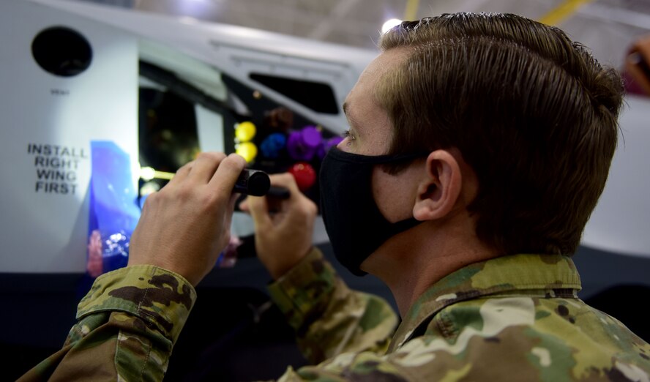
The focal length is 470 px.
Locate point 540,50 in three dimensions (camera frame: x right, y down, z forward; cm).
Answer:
(26, -17, 58)

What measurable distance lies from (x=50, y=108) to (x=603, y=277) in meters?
1.55

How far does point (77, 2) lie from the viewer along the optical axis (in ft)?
3.21

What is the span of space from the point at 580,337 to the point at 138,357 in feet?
1.50

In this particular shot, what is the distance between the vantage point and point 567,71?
58 cm

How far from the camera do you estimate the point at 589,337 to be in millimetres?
474

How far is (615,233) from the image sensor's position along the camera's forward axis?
1530 millimetres

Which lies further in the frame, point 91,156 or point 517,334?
point 91,156

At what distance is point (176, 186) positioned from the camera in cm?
64

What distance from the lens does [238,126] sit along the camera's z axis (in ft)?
3.31

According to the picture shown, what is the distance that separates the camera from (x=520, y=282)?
0.53 m

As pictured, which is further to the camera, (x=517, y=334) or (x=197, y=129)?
(x=197, y=129)

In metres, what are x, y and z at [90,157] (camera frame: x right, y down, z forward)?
(-0.39, -0.06, 0.79)

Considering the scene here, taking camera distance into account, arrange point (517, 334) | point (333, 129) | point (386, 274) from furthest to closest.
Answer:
point (333, 129) → point (386, 274) → point (517, 334)

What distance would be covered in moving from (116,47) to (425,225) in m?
0.65

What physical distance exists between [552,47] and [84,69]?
75 cm

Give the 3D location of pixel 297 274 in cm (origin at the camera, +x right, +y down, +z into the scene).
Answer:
(-6, 17, 96)

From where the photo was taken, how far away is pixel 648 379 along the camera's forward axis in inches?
18.3

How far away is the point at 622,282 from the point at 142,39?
5.08 feet

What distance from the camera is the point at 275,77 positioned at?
1.25 metres

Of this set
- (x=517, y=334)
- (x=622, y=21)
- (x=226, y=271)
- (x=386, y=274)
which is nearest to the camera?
(x=517, y=334)

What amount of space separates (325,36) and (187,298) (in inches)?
189

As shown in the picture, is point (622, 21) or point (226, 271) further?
point (622, 21)
